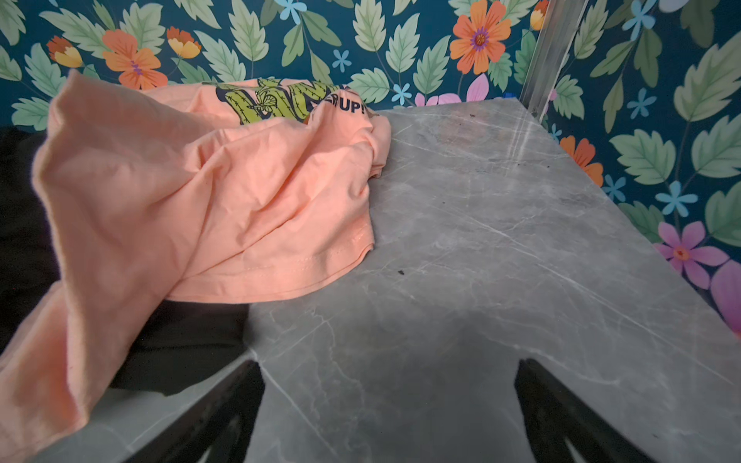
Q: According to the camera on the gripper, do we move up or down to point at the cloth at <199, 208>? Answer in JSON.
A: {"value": "up"}
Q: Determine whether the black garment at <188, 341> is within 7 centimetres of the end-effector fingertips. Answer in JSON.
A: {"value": false}
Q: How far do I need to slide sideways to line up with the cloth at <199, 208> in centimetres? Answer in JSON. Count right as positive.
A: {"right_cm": -13.6}
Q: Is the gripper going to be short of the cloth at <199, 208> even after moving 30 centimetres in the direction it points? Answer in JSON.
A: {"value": false}
